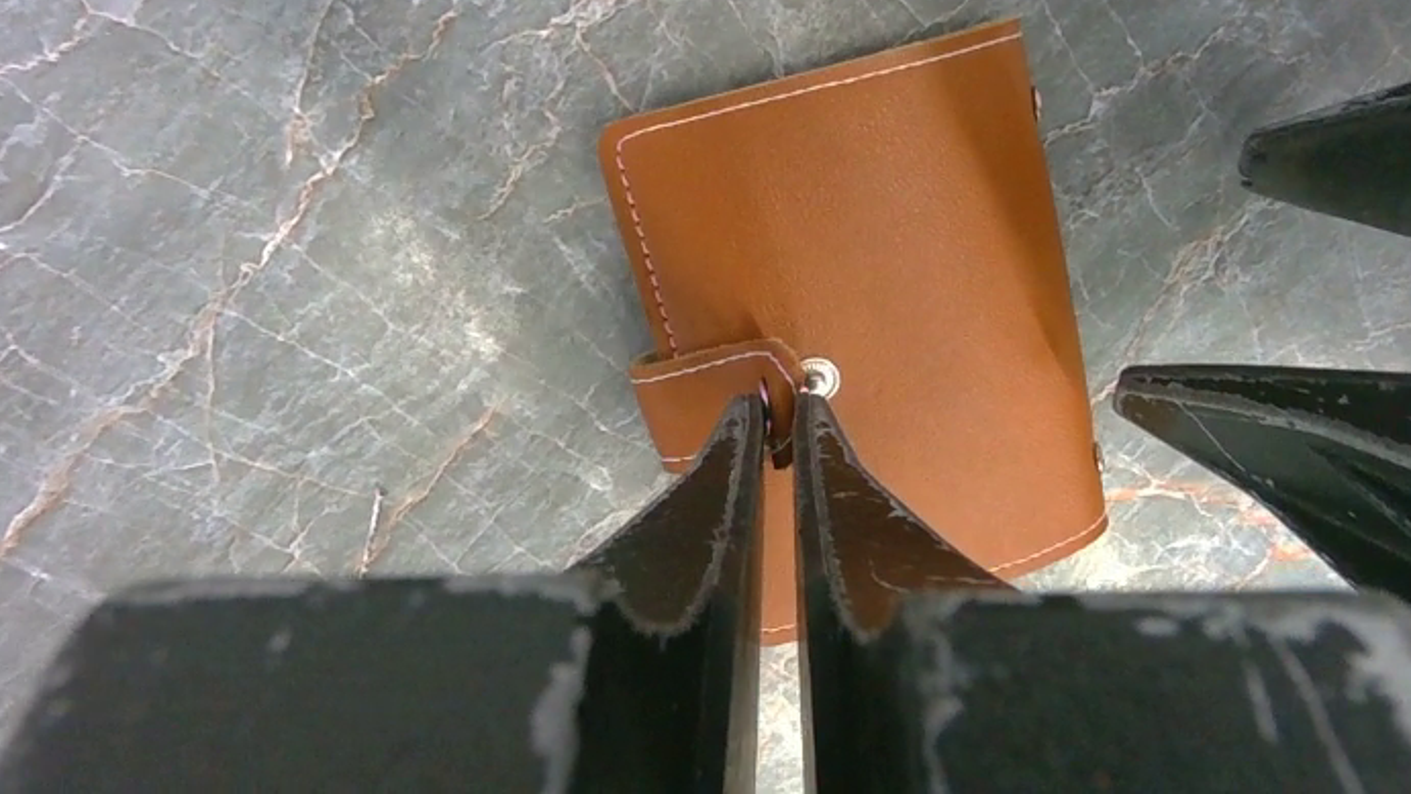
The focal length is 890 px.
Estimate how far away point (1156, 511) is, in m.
0.199
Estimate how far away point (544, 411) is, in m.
0.169
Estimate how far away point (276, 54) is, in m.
0.146
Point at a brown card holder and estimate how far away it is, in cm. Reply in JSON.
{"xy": [832, 196], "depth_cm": 15.6}
